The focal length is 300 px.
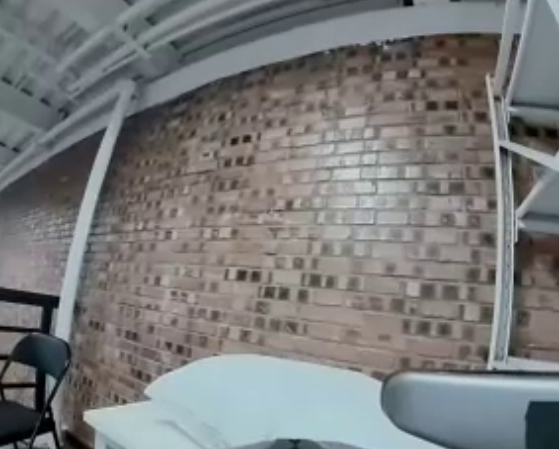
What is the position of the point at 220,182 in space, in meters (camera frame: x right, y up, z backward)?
(-0.288, 0.206, -1.470)

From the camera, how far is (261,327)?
1096mm

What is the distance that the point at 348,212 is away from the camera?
110.3cm

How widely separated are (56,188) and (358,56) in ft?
9.239

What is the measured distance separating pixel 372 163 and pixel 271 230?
478 millimetres

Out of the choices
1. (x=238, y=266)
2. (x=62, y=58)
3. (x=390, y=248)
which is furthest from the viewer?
(x=62, y=58)

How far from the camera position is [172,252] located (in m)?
1.466

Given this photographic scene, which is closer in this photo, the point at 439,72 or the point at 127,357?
the point at 439,72

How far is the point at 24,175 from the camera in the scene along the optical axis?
338.9cm

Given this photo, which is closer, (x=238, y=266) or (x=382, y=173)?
(x=382, y=173)

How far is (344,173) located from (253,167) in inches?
17.35

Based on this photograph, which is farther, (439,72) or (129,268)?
(129,268)

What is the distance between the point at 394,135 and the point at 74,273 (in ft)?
6.152

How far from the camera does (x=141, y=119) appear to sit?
210.3cm

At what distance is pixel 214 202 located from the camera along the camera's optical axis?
4.728 ft

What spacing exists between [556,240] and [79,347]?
97.60 inches

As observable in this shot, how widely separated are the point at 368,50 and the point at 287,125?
538 mm

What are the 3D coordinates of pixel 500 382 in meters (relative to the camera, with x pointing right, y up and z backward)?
(0.073, -0.048, -0.073)

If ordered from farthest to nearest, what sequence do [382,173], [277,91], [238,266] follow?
[277,91]
[238,266]
[382,173]

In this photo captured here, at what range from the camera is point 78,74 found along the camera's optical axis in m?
2.272

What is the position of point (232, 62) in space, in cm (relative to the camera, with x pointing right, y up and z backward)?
(-28.9, 100.5, -179.5)

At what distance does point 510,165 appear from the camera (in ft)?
2.649

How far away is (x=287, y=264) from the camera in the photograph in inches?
44.95
